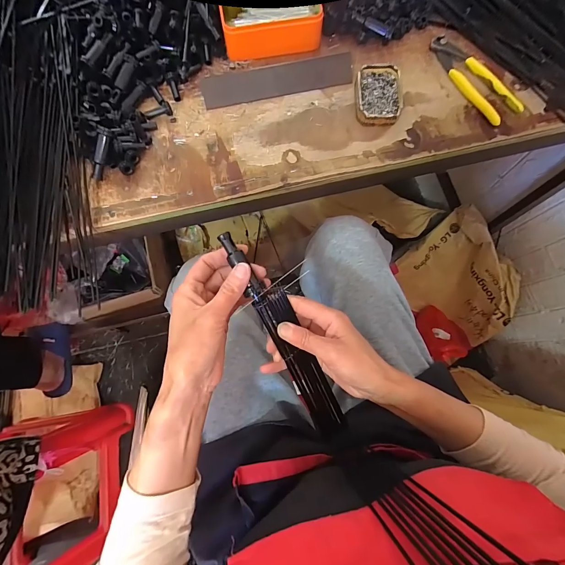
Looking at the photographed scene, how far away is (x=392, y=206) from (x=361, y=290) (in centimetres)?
67.0

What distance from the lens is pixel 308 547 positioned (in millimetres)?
232

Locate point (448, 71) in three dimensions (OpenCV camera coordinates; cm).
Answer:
(24.0, -30.4, 44.7)

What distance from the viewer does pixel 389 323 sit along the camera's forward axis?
43.8cm

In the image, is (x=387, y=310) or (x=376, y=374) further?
(x=387, y=310)

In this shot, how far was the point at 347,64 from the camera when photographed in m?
0.443

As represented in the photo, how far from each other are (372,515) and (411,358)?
0.822ft

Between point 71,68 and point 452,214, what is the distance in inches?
35.81

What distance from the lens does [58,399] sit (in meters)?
1.015

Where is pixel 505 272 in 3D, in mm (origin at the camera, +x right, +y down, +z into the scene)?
(583, -26, 810)

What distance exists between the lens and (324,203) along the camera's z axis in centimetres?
85.5

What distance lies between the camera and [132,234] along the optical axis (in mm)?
445

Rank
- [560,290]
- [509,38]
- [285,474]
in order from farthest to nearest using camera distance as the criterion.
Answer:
[560,290]
[509,38]
[285,474]

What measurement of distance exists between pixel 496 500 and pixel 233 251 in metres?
0.285

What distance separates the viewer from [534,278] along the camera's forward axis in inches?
30.89

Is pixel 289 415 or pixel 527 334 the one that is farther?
pixel 527 334

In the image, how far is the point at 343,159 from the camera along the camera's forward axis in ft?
1.391

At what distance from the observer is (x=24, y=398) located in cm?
102.5

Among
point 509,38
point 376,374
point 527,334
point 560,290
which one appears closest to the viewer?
point 376,374

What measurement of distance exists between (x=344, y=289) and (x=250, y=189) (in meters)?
0.192

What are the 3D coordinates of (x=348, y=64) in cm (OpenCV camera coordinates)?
(9.5, -31.2, 44.3)

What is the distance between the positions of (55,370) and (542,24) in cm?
122.1

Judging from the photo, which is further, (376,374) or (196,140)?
(196,140)
